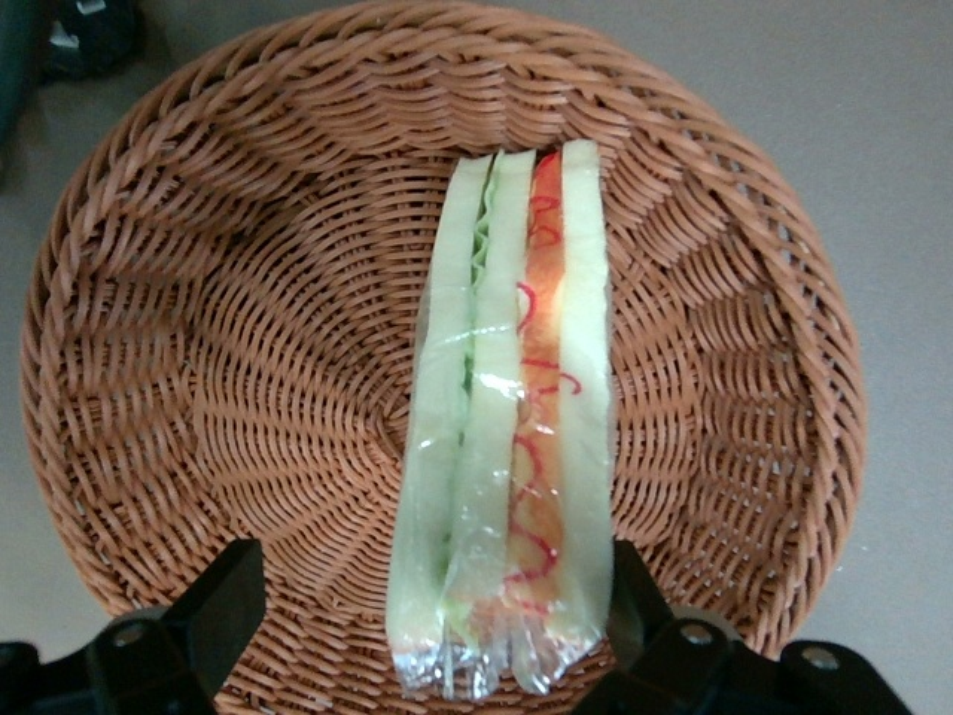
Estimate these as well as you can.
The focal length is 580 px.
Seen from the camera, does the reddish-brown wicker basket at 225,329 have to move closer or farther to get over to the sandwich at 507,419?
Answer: closer
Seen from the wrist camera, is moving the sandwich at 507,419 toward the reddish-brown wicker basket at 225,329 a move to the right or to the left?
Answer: left
